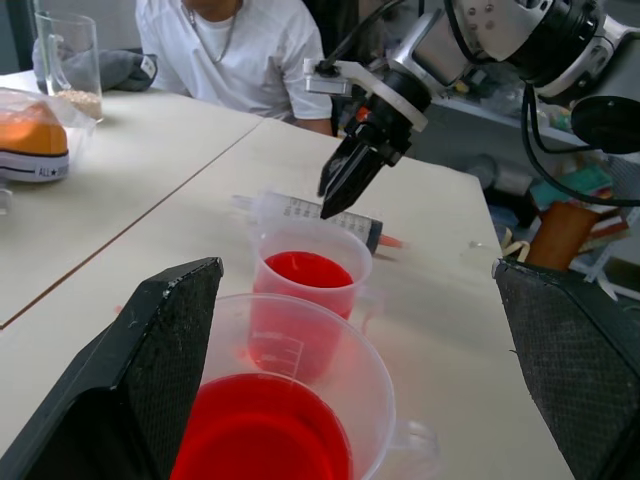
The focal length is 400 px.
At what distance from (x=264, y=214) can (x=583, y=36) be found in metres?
0.295

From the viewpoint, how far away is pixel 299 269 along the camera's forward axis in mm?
269

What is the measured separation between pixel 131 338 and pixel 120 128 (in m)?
0.517

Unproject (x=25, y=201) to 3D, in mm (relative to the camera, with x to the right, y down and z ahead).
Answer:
(-260, -38, 334)

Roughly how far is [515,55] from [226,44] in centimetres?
75.8

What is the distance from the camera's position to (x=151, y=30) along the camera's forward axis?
0.858 m

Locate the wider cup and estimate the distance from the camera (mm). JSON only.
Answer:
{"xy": [285, 399], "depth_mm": 190}

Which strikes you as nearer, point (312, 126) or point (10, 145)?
point (10, 145)

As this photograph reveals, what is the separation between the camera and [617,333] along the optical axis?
0.201 feet

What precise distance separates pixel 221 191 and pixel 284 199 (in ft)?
0.258

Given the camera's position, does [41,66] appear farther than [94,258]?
Yes

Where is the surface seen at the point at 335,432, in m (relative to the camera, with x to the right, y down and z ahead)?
(0.006, 0.088, 0.182)

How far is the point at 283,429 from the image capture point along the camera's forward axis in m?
0.192

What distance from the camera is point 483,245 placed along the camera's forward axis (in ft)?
1.517

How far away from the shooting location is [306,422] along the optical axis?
0.620ft

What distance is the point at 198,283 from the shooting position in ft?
0.274

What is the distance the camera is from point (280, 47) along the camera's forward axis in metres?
0.861

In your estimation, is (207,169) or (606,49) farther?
(207,169)
